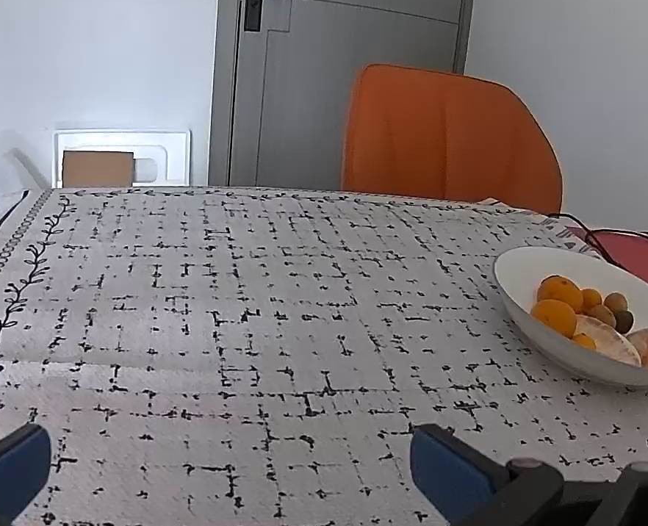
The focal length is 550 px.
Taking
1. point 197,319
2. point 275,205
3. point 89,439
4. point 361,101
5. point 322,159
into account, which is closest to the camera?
point 89,439

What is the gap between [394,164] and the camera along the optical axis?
2.999ft

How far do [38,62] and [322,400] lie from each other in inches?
66.67

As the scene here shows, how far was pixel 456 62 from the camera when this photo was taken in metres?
1.88

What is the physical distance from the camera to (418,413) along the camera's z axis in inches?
12.80

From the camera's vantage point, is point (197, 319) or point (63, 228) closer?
point (197, 319)

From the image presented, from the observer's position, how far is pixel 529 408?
1.125 feet

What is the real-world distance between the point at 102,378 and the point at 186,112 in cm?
157.8

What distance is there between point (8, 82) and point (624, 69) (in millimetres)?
1820

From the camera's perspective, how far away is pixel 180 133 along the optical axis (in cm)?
175.8

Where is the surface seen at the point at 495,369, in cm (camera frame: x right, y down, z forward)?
(12.7, 7.4, 38.0)

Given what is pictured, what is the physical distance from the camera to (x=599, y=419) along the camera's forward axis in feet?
1.12

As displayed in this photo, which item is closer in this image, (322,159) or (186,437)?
(186,437)

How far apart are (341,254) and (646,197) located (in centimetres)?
95.6

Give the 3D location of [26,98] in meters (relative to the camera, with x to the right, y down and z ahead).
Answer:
(-0.969, -0.570, 1.573)

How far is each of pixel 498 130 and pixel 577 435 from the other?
0.80m

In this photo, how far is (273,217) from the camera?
57.7 cm

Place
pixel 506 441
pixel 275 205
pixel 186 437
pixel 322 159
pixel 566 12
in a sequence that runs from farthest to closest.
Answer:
pixel 322 159, pixel 566 12, pixel 275 205, pixel 506 441, pixel 186 437

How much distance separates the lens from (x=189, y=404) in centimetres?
30.1

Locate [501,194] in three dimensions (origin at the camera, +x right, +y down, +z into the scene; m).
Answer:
(0.345, -0.134, 1.016)

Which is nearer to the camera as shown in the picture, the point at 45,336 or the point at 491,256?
the point at 45,336

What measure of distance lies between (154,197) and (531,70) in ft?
4.37

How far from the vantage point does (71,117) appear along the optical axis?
1.64 m
